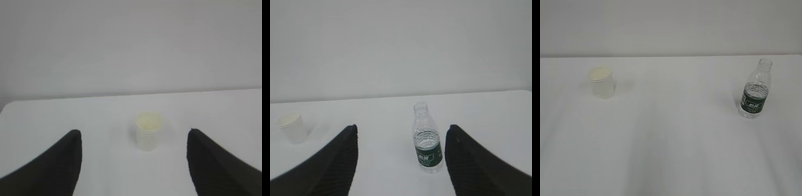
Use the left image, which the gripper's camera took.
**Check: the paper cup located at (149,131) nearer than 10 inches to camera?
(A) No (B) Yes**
(A)

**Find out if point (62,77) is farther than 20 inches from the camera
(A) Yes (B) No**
(A)

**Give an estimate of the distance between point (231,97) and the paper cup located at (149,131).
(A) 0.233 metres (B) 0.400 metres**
(B)

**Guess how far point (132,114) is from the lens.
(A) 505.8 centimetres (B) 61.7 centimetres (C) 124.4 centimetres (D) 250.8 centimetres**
(B)

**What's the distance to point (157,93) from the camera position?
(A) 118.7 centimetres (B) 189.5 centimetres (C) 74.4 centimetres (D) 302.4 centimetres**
(C)

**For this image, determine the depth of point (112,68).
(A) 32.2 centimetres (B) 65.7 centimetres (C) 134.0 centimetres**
(B)

